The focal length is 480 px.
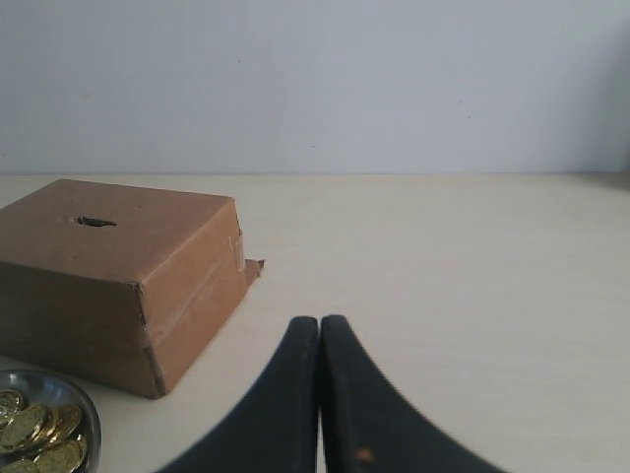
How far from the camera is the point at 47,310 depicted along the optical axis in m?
0.368

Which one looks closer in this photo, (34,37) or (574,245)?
(574,245)

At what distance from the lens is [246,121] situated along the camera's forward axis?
71.9 centimetres

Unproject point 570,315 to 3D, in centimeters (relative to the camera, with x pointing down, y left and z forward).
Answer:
(8.6, -22.6, 43.1)

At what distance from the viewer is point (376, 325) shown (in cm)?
43.5

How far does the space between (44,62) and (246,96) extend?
0.999 feet

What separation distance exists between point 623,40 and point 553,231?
250mm

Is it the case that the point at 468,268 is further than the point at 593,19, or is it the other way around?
the point at 593,19

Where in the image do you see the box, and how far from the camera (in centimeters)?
[119, 276], 33.0 centimeters

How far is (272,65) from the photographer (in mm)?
670

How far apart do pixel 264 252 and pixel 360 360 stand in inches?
18.38

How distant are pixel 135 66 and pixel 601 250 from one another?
641 millimetres

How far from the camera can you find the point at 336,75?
0.662 m

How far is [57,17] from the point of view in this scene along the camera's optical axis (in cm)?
68.2

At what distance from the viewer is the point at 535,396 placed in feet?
1.174

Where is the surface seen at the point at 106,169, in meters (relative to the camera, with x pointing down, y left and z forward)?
(-0.078, 0.339, 0.801)

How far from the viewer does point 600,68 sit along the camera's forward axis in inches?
23.94

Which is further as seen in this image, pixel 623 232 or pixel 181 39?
pixel 181 39

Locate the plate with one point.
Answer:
(84, 405)
